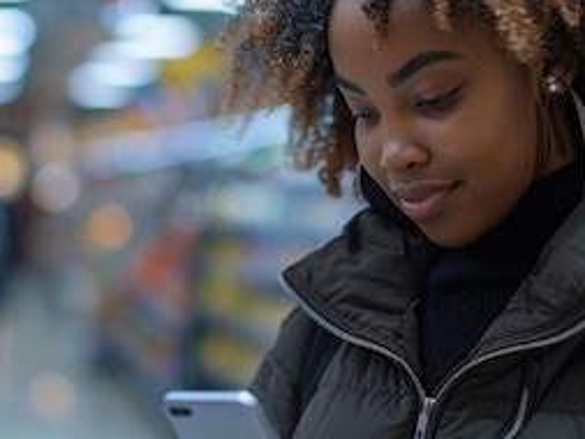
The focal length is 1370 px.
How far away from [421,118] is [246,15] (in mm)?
348

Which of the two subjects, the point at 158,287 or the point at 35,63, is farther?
the point at 35,63

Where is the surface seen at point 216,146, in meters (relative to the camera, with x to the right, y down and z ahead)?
(-0.49, -0.46, 8.73)

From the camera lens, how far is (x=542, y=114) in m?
1.39

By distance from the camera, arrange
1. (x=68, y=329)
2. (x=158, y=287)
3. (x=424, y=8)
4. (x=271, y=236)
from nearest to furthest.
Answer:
(x=424, y=8)
(x=271, y=236)
(x=158, y=287)
(x=68, y=329)

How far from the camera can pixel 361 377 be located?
1419 millimetres

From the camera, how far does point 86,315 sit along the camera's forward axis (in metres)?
14.7

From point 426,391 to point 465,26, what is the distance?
1.17 ft

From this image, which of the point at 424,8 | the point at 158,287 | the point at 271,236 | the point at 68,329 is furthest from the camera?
the point at 68,329

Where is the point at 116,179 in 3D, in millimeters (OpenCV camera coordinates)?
(-2015, -465, 15642)

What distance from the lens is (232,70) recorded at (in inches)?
64.6

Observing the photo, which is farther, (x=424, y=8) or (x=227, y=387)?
(x=227, y=387)

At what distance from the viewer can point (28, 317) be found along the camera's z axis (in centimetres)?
1881

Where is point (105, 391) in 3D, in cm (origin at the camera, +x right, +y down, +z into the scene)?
(-152, 140, 1100)

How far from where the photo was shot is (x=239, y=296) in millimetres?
7722

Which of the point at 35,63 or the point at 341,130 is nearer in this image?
the point at 341,130

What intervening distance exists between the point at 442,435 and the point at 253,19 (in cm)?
54

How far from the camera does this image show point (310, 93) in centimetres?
159

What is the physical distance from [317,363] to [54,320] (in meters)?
17.4

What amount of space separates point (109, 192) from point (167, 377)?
705 centimetres

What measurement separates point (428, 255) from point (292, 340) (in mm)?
212

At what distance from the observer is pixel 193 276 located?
28.1 ft

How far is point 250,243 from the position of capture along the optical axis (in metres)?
7.48
